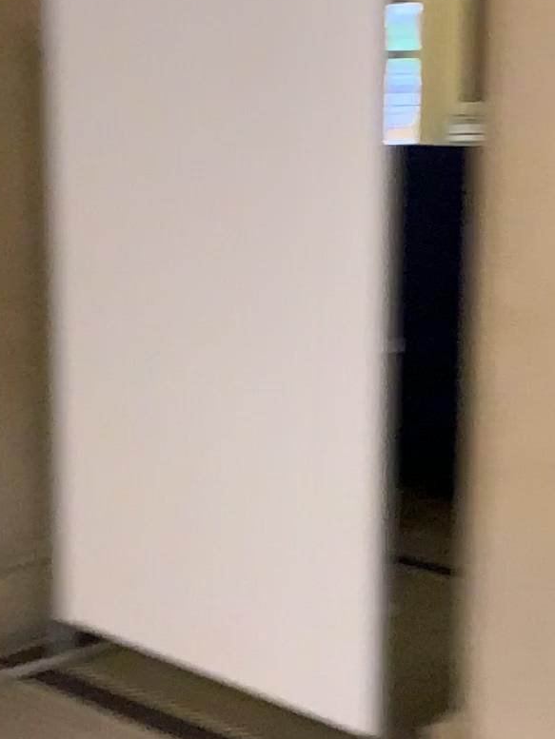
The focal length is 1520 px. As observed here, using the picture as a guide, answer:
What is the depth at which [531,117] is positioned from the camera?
2.73 m

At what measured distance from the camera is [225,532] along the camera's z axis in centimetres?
377

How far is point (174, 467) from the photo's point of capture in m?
3.88

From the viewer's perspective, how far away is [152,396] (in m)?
3.91

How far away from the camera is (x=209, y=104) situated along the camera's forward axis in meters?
3.63

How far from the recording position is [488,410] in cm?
289

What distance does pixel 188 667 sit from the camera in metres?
3.94

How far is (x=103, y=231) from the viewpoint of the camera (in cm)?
398
